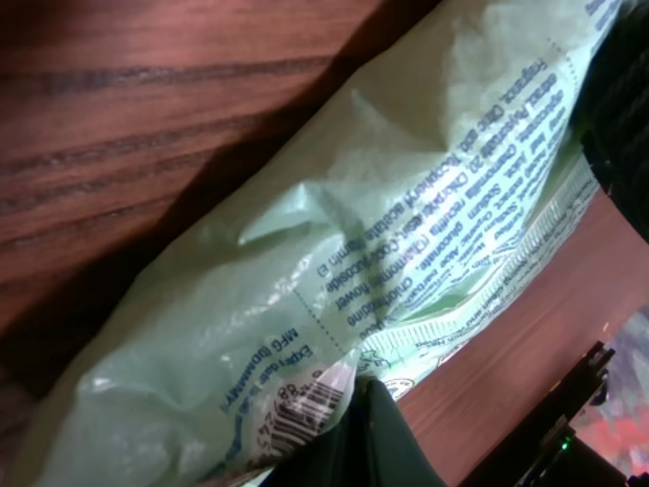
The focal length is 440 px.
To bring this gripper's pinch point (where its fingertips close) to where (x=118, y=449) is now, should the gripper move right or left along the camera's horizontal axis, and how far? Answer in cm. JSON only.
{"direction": "left", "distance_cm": 3.0}

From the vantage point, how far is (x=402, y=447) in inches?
2.50

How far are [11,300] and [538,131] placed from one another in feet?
0.227

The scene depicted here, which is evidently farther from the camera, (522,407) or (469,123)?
(522,407)

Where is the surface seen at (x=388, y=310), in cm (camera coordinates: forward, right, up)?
(6.6, 1.0, -1.0)

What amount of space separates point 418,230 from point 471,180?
1.0 centimetres

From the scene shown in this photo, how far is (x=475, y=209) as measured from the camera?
6.3 centimetres

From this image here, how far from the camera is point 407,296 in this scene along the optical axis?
6.5cm

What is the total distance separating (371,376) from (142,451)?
0.148 feet

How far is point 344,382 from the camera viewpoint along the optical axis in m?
0.068

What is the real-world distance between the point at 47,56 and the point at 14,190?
14 millimetres

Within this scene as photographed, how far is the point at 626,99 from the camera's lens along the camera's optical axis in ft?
0.189

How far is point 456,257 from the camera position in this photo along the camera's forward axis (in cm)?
6.6

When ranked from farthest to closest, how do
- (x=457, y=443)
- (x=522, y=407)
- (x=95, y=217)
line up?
(x=522, y=407) > (x=457, y=443) > (x=95, y=217)

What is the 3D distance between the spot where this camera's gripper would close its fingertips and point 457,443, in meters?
0.197

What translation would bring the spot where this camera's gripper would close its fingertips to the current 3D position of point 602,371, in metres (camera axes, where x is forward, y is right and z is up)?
(0.353, 0.292, -0.103)

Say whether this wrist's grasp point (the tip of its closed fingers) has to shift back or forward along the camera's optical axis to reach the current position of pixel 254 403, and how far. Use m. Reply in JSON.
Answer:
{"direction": "back", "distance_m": 0.033}

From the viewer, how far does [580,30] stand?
0.055 m

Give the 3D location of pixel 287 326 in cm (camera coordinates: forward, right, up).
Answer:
(6.1, -0.5, -1.1)

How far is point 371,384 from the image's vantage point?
87 mm

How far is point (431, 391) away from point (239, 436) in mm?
125

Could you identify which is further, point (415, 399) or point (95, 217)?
point (415, 399)

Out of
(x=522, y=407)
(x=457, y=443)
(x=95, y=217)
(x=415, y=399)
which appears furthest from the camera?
(x=522, y=407)

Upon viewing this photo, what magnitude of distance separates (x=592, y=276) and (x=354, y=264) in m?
0.254

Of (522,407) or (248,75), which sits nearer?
(248,75)

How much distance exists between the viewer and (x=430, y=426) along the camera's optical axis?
196mm

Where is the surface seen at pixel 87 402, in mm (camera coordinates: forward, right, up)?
(53, -28, -19)
